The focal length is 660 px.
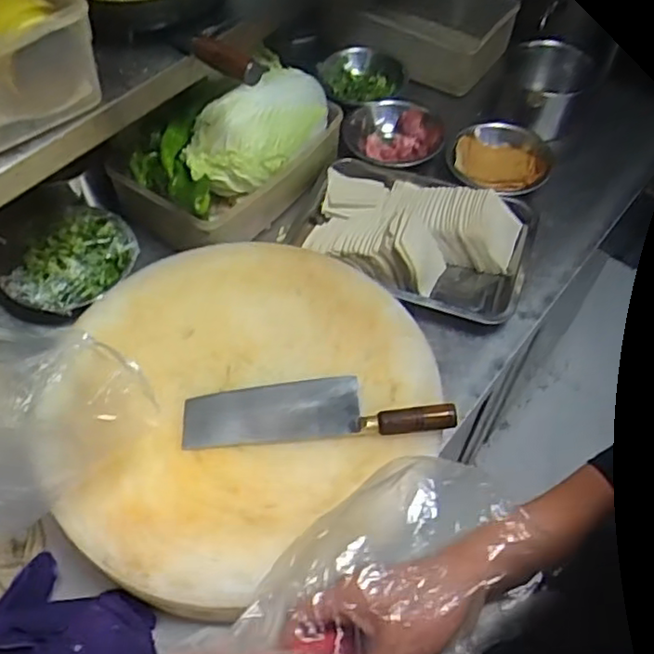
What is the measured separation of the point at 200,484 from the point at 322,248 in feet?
1.471

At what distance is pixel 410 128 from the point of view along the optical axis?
1.196 m

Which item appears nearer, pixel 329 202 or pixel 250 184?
pixel 250 184

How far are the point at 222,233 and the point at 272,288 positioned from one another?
156mm

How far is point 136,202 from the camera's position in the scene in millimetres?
994

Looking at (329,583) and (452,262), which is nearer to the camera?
(329,583)

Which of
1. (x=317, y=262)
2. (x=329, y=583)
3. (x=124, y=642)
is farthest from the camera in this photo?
(x=317, y=262)

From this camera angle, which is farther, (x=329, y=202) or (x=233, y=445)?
(x=329, y=202)

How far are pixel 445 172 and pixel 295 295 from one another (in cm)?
41.9

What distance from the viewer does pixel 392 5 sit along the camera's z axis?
139.2 centimetres

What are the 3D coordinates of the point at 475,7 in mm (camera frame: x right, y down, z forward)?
(333, -718, 1491)

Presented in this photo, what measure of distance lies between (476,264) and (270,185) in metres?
0.336

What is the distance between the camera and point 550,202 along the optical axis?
1084 millimetres

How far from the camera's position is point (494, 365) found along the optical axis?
0.924m

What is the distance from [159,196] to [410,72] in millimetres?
605

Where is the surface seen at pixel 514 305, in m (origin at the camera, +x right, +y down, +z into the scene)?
(0.266, -0.031, 0.942)

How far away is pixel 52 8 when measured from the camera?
66.7cm

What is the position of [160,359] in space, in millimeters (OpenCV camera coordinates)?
(-206, 40, 819)

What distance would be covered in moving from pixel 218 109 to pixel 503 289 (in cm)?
49.4

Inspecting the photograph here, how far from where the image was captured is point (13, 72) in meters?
0.665

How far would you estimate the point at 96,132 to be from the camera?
0.795 meters

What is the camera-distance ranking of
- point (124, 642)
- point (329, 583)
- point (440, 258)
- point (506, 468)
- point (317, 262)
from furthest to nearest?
point (506, 468), point (440, 258), point (317, 262), point (124, 642), point (329, 583)

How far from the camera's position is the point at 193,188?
3.044ft
